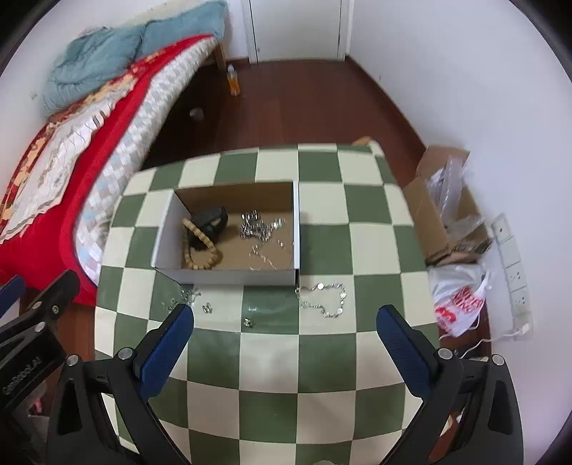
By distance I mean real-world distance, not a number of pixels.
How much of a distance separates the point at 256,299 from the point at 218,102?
1.485 metres

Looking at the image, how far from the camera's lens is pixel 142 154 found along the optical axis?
49.1 cm

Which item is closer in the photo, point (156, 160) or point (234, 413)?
point (234, 413)

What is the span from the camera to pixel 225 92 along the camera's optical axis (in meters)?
1.312

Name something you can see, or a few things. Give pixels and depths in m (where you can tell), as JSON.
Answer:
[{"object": "open cardboard box", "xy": [229, 276], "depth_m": 0.255}, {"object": "wooden bead bracelet", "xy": [200, 250]}, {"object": "green-and-cream checked table", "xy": [272, 361], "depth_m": 0.252}, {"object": "silver chain bracelet", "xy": [324, 299]}, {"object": "bottle", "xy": [233, 81], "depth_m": 1.191}, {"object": "white bag", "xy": [459, 300], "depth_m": 0.500}]

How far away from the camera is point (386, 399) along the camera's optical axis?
0.219 metres

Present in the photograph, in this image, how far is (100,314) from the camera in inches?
10.85

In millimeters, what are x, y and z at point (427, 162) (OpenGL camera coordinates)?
(526, 296, -650)

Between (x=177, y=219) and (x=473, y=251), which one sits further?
(x=473, y=251)

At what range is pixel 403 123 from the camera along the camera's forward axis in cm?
105.2

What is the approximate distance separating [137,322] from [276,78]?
1.807 m

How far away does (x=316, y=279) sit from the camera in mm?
295

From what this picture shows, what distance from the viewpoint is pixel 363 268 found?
298 millimetres

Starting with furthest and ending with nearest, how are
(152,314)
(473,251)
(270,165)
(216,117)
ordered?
1. (216,117)
2. (473,251)
3. (270,165)
4. (152,314)

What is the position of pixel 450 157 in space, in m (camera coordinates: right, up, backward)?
(0.625, 0.322, -0.612)

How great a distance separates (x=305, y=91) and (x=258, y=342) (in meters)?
1.550

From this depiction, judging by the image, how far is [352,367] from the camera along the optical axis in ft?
0.798

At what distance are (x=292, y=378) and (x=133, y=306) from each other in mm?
267
